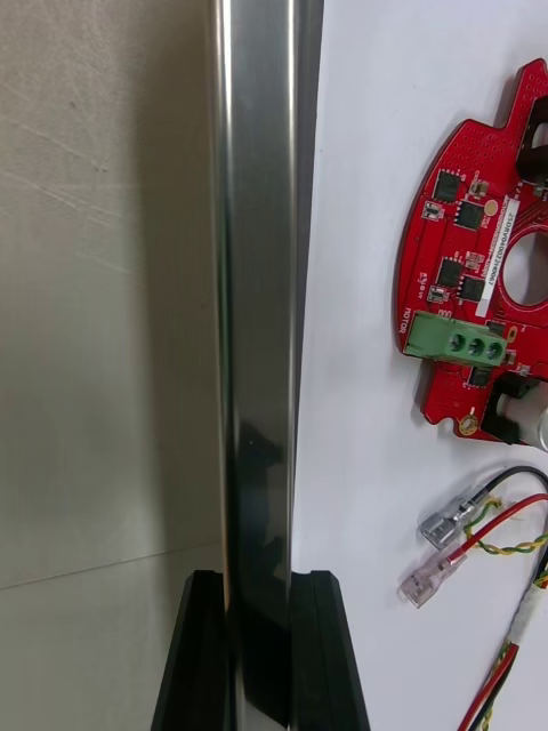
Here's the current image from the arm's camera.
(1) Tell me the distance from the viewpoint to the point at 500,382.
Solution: About 0.133 meters
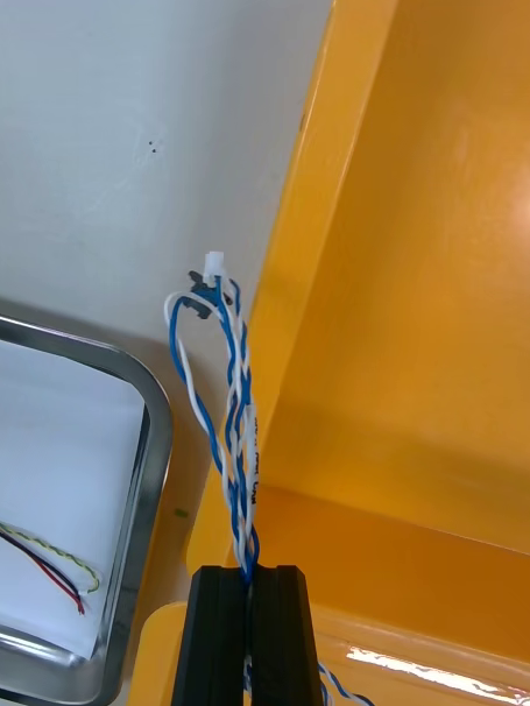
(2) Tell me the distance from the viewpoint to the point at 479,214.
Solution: About 0.194 meters
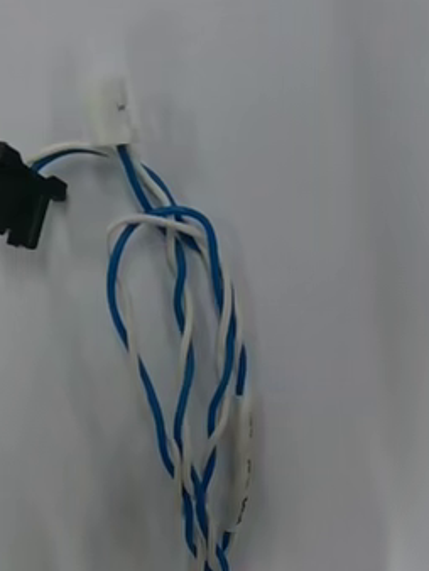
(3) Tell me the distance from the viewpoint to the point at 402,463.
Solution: About 0.102 meters
